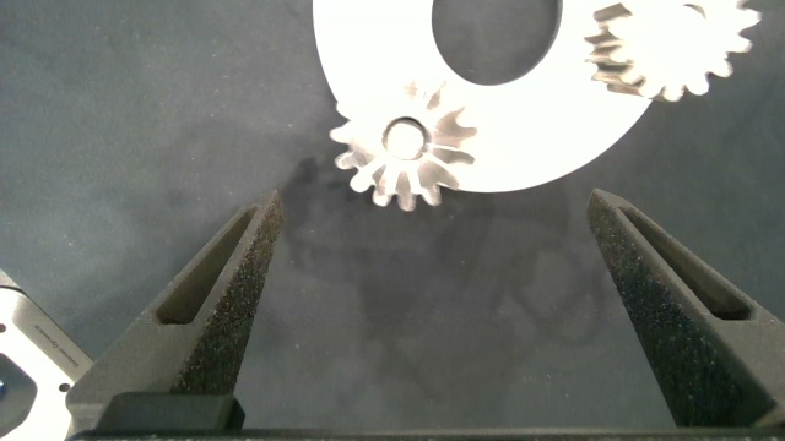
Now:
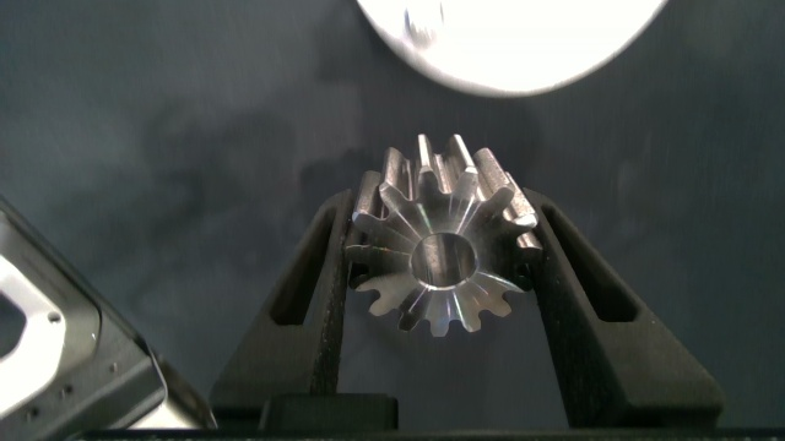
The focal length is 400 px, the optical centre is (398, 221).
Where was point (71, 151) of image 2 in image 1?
[79, 242]
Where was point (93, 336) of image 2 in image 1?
hidden
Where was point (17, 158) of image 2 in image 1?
[29, 249]
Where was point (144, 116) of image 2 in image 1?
[147, 211]
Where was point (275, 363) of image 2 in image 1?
on the gripper
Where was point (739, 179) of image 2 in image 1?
[737, 267]
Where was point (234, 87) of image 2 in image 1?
[232, 185]
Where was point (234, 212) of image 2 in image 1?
hidden
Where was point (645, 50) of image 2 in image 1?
[634, 148]
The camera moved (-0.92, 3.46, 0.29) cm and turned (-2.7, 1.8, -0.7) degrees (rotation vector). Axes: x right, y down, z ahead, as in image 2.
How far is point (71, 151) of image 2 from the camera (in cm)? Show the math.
In image 1: (79, 242)
Lens distortion: small
With the camera's turn undone = (79, 242) rotated by (2.7, -1.8, 0.7) degrees = (58, 219)
Shift in y = 219 - 151 = 68 px
Pixels from centre = 219 - 221 = -2 px
Depth = (focal length * move down - pixels from centre * move ahead) / shift = (400 * 3.46 - (-2) * 0.29) / 68 = (1384 - (-0.58)) / 68 = 1384.58 / 68 = 20.4 cm
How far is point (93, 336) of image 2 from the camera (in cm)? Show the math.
In image 1: hidden, so can't triangulate
Depth by eye: about 31.3 cm
